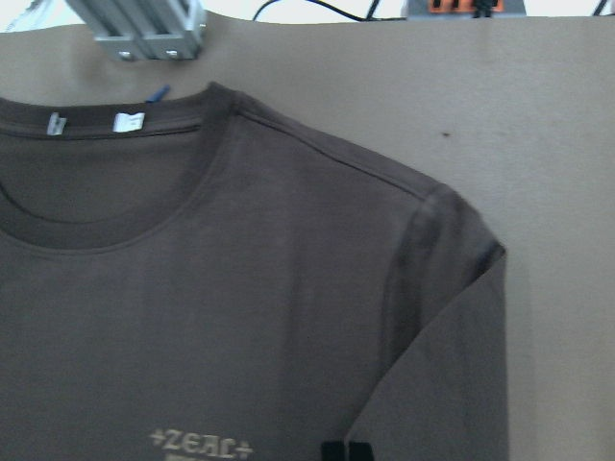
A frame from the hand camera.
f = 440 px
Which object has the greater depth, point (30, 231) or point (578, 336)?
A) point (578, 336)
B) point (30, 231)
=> B) point (30, 231)
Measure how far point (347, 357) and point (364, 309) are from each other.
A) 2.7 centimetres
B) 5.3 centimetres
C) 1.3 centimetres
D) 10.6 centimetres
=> A) 2.7 centimetres
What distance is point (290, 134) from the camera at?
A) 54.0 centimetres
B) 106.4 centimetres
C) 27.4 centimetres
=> C) 27.4 centimetres
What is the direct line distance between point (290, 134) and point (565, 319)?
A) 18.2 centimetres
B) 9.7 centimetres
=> A) 18.2 centimetres
